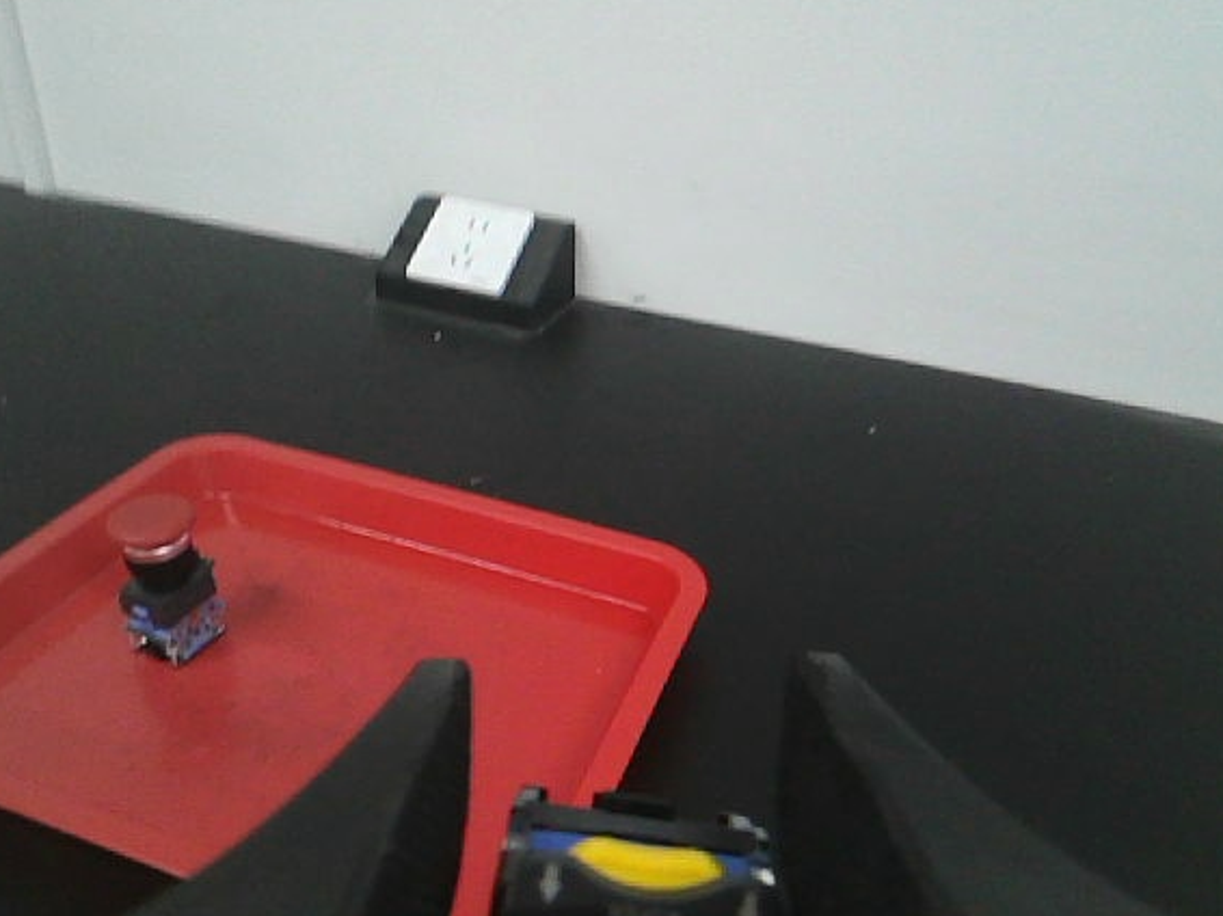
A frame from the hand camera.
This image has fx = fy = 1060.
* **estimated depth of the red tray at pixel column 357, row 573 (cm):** 58.6
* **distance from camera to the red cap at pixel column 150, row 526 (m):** 0.484
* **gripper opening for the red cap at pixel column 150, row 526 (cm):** 3.4
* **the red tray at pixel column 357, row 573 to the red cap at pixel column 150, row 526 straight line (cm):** 12.6
